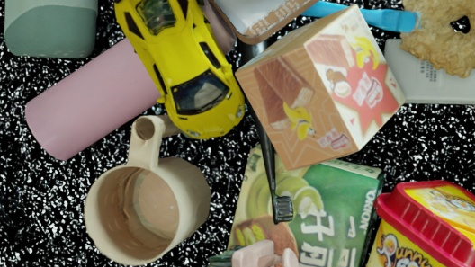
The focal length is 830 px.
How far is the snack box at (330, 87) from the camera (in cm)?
67.3
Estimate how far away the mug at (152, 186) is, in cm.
72.5
